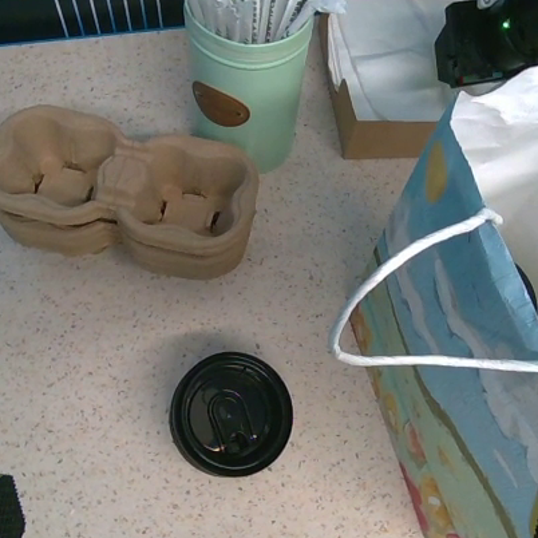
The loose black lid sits 30.3 cm from the gripper's fingertips.
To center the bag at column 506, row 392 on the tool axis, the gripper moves 10.4 cm right and 6.4 cm down.
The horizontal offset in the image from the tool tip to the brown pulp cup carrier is 12.2 cm left.
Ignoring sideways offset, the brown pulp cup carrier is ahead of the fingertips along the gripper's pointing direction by 33.6 cm.
